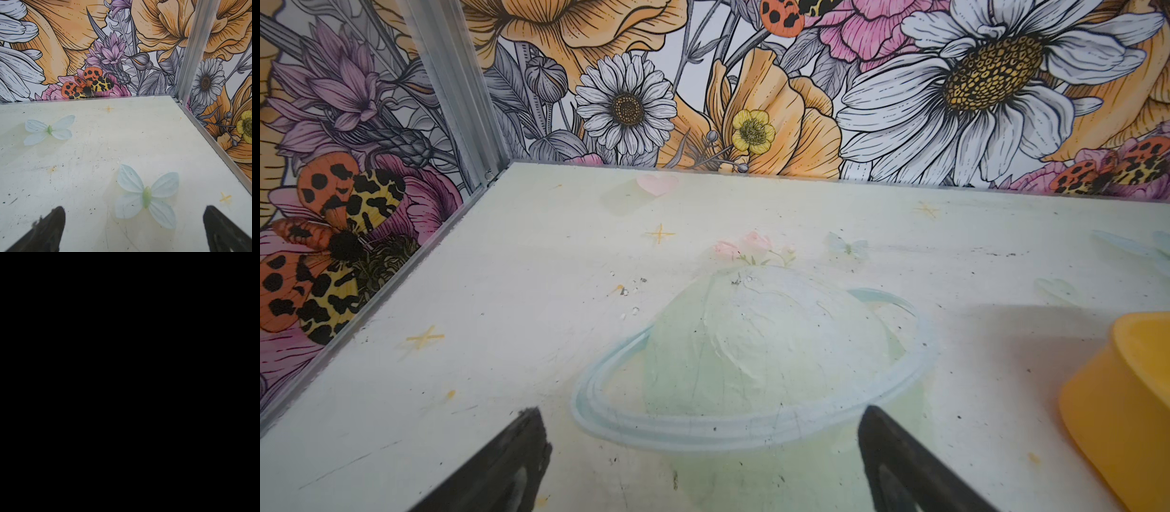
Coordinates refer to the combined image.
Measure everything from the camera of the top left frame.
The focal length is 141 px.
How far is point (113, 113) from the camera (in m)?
0.36
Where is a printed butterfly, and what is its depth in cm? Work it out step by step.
Position in the image: (85, 89)
Edge pixels: (61, 93), (103, 76)
Apparent size = sqrt((103 - 61)^2 + (93 - 76)^2) = 45 px
Actual size: about 13.1 cm
Depth = focal length * actual size / apparent size = 141 * 13.1 / 45 = 41.0 cm
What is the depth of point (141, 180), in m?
0.23
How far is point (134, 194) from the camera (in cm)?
21.4
